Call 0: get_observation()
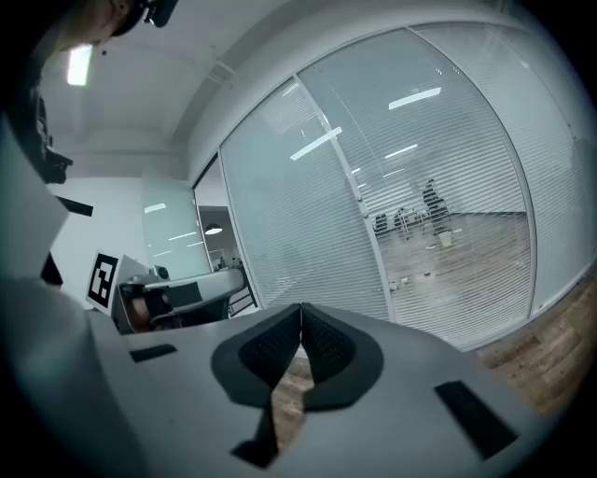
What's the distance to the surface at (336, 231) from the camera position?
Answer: 84.7 centimeters from the camera.
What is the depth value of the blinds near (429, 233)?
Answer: Somewhere near 57.8 centimeters.
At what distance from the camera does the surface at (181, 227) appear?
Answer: That's 162.2 centimeters.
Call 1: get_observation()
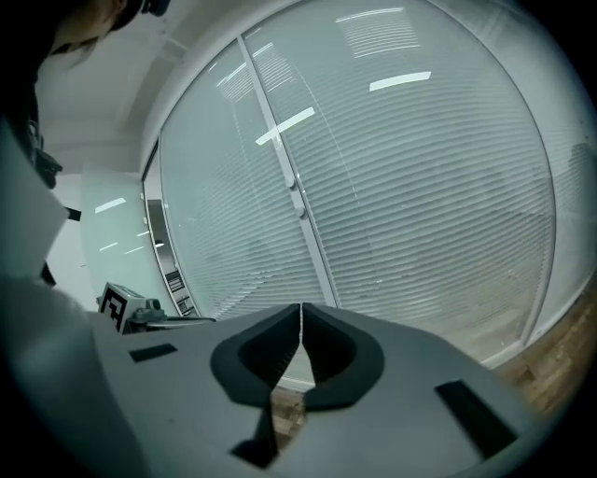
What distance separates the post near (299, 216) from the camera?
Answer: 41.9 centimeters or so.
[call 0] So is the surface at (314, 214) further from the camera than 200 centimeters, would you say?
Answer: no
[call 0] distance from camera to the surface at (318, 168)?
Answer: It's 84.6 centimeters away.
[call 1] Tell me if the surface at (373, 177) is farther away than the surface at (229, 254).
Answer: no
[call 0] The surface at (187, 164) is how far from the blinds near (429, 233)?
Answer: They're about 304.6 centimeters apart.
